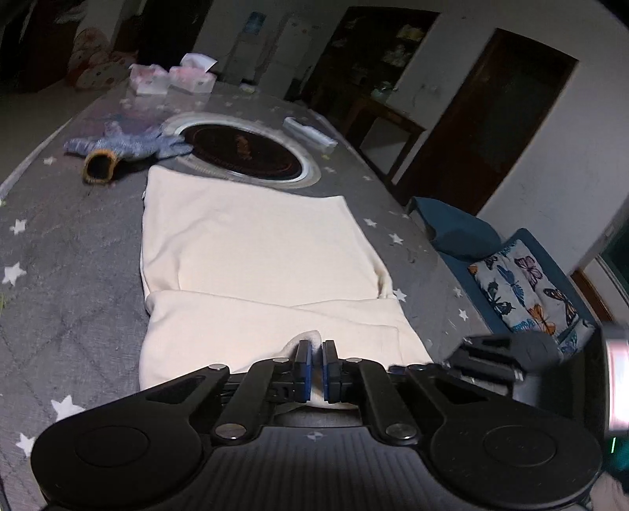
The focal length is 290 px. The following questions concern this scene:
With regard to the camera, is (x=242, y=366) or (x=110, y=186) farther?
(x=110, y=186)

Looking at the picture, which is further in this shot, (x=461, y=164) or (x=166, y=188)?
(x=461, y=164)

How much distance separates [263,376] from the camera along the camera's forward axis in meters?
0.10

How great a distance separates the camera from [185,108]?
0.52 meters

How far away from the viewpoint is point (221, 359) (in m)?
0.18

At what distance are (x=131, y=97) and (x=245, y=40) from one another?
4.27 metres

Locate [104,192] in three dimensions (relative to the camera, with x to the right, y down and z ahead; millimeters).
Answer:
(-236, -94, 252)

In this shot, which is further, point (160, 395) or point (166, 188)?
point (166, 188)

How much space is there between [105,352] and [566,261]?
2.00m

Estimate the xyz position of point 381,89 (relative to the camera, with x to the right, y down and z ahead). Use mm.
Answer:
(644, -1881, 2442)

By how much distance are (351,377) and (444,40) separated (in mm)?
3208

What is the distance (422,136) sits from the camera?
2310mm

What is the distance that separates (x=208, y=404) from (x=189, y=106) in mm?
686

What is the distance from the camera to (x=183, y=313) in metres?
0.18

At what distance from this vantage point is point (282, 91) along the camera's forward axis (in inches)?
151.47

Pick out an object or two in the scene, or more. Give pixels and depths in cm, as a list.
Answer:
- grey star-print tablecloth [71,244]: 19.1 cm
- cream garment [252,244]: 29.1 cm
- butterfly cushion [523,287]: 126.8 cm
- yellow cuff [111,157]: 23.0 cm
- round dark hob [244,151]: 47.5 cm

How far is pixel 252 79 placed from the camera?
3.75m

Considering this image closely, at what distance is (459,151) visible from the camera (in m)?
2.02
